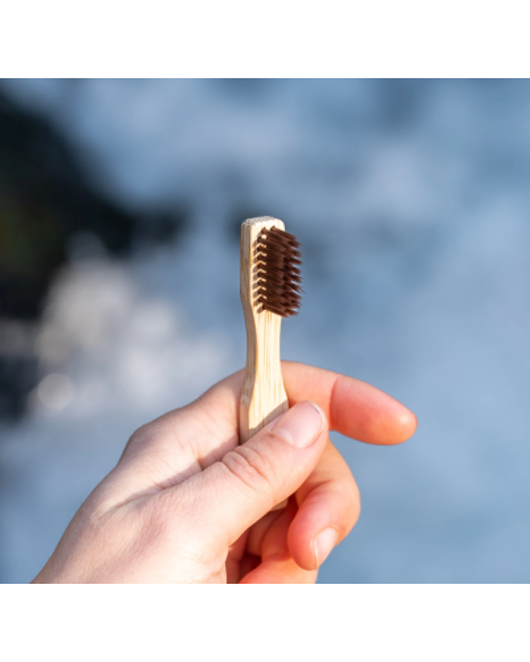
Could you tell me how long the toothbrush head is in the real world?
around 29 millimeters
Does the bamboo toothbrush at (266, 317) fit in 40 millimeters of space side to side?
yes
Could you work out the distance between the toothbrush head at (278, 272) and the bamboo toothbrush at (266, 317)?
around 20 millimeters
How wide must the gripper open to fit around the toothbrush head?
around 14 millimeters
